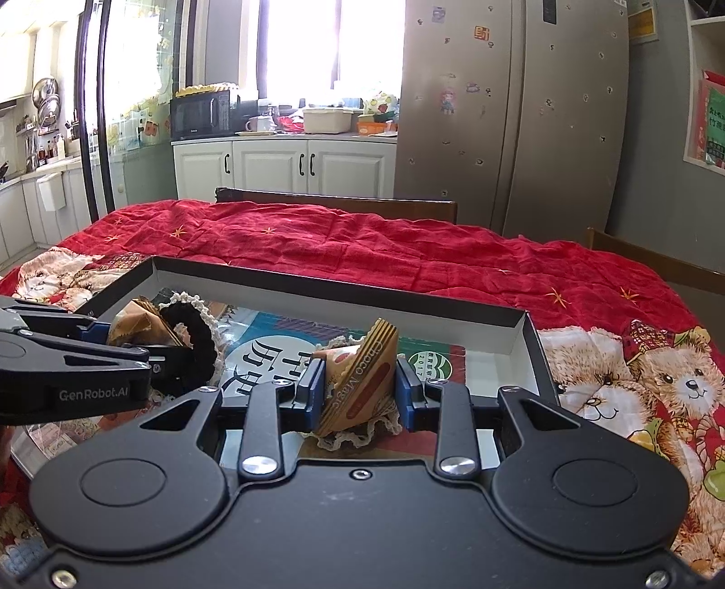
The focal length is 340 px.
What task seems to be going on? Picking up or sorting small items in a shallow box
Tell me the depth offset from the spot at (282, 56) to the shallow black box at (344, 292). -60.5 in
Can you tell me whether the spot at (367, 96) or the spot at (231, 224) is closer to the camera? The spot at (231, 224)
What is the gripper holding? A brown and tan packet with printed text
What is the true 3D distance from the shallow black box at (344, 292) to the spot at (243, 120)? 73.7 in
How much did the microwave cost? I can't tell the microwave's price from the photo.
